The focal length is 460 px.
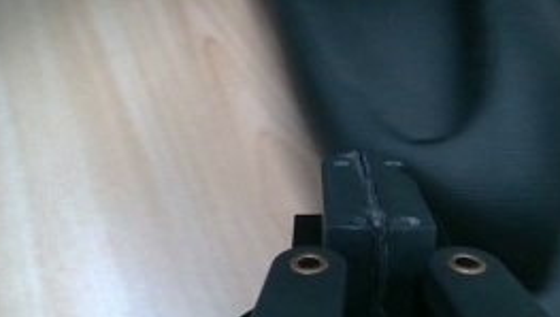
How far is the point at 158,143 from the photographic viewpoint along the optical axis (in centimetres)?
20.0

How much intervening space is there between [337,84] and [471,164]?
63 millimetres

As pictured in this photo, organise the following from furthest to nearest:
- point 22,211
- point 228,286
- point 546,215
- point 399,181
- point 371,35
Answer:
point 22,211 > point 371,35 > point 228,286 > point 546,215 > point 399,181

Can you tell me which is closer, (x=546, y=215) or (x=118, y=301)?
(x=546, y=215)

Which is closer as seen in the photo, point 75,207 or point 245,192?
point 245,192

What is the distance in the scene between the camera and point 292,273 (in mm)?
70

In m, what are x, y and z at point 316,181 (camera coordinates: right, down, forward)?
(0.014, 0.009, 0.170)

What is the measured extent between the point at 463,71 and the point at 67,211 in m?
0.17

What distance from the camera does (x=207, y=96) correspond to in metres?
0.20

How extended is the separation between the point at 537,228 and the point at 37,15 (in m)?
0.26

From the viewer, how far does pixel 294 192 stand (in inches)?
6.75

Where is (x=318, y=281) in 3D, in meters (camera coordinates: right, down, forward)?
(0.006, 0.018, 0.068)

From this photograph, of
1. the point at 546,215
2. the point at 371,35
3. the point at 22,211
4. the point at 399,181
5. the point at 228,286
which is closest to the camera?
the point at 399,181

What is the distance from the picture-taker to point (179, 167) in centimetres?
19.2

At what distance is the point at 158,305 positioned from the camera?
0.17m

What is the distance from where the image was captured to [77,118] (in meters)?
0.22

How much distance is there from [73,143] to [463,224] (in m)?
0.17

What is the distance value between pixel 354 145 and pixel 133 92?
10.8cm

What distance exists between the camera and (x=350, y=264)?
0.08 metres

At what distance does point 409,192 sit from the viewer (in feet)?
0.28

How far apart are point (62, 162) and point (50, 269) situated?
0.155 ft

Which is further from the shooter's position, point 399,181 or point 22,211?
point 22,211

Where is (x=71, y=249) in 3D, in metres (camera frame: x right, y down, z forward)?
(-0.082, 0.037, 0.191)
